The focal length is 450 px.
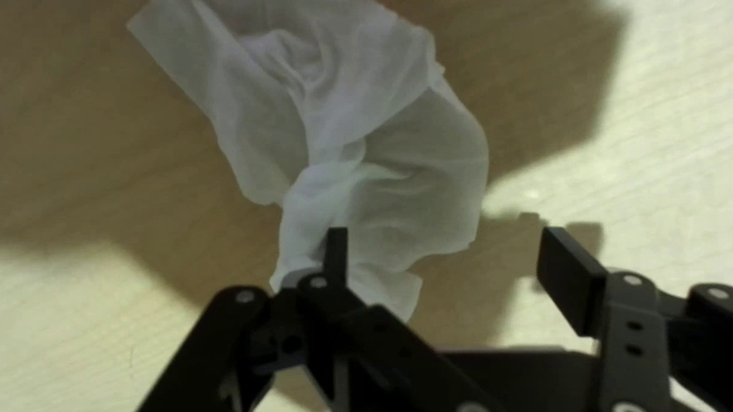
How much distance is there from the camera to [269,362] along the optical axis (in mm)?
114

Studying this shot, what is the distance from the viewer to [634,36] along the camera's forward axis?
0.147 m

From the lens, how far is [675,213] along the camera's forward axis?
0.178 meters

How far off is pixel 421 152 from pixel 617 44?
73 millimetres

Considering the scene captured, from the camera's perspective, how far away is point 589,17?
5.73 inches

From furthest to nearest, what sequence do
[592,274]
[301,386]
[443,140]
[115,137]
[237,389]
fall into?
[301,386]
[115,137]
[443,140]
[592,274]
[237,389]

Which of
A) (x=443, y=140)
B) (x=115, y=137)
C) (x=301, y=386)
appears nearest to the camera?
(x=443, y=140)

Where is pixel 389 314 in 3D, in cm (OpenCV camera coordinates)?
(0.5, 2.4, 9.9)

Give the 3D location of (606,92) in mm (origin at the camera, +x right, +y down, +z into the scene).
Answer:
(84, -40, 157)

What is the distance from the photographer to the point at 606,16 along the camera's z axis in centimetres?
14.5

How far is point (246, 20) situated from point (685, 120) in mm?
159

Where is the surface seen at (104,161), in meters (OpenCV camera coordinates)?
(-0.111, -0.019, 0.190)

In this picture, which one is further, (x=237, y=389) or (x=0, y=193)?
(x=0, y=193)

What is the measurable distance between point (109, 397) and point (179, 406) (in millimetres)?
244

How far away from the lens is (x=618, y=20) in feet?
0.477

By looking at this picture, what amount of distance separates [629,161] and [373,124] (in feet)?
0.323

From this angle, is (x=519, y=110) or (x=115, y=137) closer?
(x=519, y=110)

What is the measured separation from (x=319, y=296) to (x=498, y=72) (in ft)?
0.329

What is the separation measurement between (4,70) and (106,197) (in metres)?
0.060

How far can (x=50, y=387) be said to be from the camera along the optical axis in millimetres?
273

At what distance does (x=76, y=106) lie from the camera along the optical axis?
179 mm

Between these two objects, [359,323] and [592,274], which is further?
[592,274]

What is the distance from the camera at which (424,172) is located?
16.9 centimetres
